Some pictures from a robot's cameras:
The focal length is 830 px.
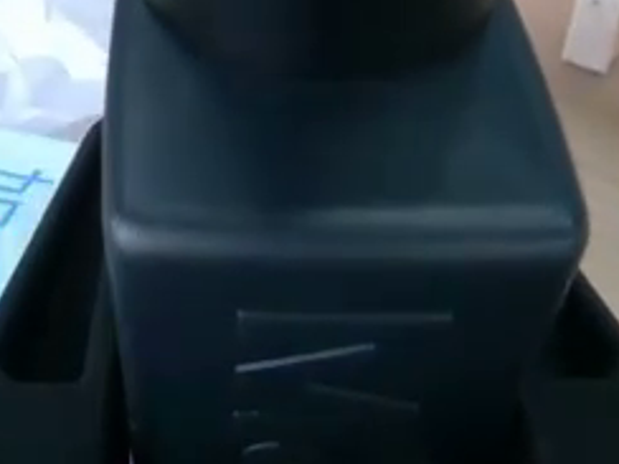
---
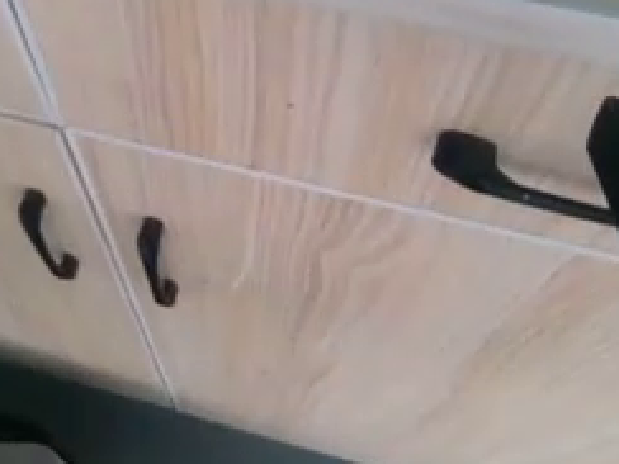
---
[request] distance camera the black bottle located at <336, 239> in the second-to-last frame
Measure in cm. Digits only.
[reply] 6.3
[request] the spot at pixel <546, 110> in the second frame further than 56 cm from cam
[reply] no
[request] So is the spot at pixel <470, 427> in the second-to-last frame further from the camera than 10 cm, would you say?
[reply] no
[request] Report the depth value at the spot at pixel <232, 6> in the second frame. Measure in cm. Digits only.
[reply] 24.4
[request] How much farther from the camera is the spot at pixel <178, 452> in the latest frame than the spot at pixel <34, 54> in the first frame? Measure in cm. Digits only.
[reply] 82.8
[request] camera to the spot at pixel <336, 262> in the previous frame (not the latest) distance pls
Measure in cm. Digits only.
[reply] 6.3
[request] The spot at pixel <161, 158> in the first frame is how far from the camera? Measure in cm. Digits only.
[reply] 6.4
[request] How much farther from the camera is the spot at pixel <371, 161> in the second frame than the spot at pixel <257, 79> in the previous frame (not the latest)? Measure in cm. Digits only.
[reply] 23.8
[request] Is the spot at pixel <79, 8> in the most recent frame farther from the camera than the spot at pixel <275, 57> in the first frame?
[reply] yes
